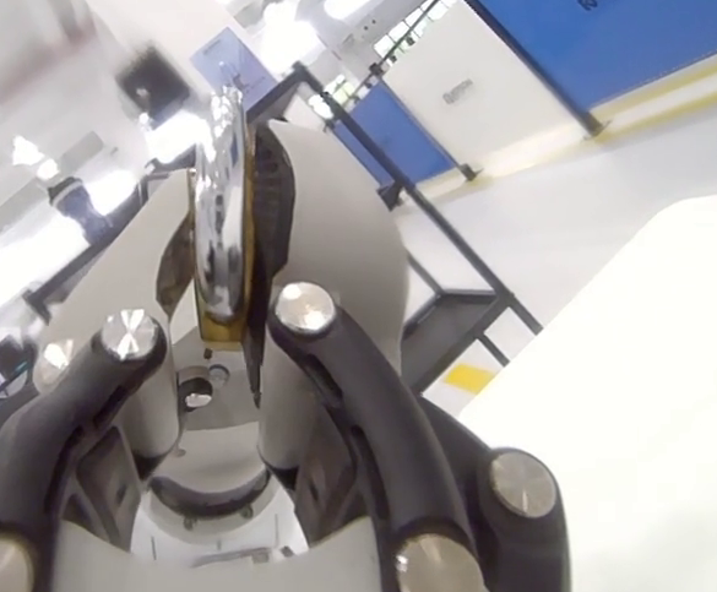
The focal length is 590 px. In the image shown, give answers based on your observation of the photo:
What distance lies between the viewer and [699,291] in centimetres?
55.4

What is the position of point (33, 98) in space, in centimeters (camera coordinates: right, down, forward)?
(-346.8, -206.5, 563.9)

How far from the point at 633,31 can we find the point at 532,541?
3194 millimetres

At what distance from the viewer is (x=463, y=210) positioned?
13.934 feet

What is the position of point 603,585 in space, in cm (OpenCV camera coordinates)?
(14.2, 16.9, 40.8)

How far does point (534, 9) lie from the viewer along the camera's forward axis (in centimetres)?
298.0

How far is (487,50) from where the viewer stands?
3.327 m

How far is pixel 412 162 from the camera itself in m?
4.495

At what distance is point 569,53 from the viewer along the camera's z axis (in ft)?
10.130

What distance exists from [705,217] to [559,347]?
187mm

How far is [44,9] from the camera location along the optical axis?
4733 mm

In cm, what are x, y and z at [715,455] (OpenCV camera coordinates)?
(21.7, 9.5, 42.3)

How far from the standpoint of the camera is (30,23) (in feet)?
15.603

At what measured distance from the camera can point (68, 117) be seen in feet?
19.127
